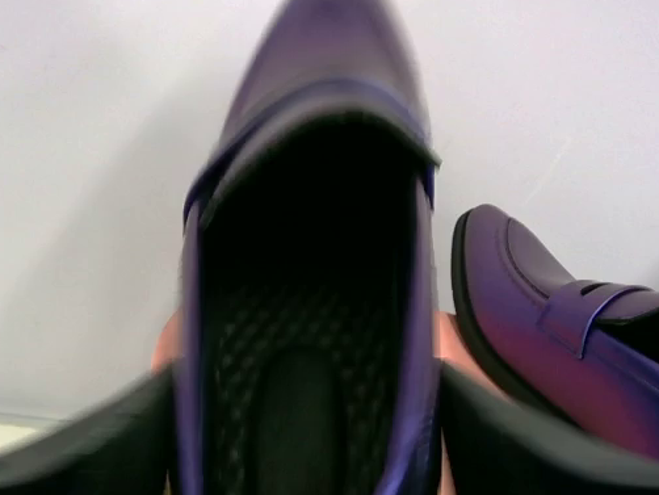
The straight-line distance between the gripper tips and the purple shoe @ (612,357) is 0.163 meters.
